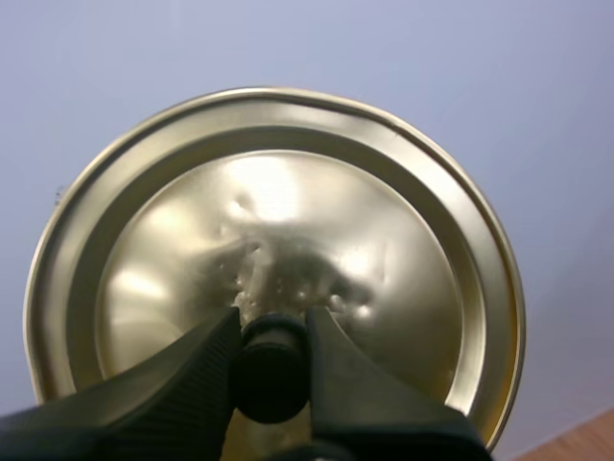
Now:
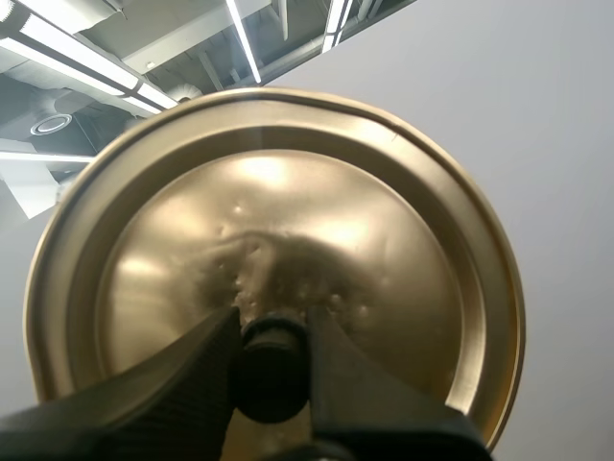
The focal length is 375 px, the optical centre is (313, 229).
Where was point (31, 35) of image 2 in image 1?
out of view
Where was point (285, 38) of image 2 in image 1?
out of view
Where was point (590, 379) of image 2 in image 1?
[518, 253]
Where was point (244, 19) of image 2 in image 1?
out of view
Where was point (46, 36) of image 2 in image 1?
out of view
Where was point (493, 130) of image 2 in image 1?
out of view
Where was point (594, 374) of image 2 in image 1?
[522, 247]
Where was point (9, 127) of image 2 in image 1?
out of view
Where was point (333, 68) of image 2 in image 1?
out of view
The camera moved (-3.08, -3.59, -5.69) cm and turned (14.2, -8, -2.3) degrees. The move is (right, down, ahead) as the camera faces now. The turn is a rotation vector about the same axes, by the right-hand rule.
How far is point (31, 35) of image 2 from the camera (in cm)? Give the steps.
In image 1: out of view, so can't triangulate
Depth: about 163.2 cm
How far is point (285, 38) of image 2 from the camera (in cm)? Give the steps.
In image 1: out of view, so can't triangulate
Depth: about 319.5 cm
